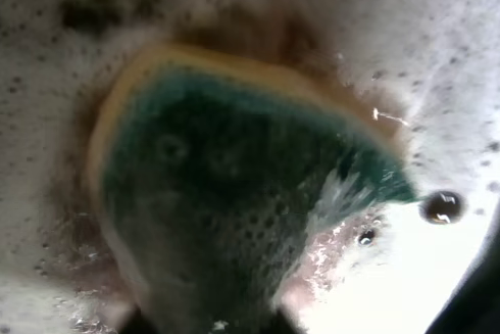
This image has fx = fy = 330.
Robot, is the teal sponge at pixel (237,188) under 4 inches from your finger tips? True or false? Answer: True
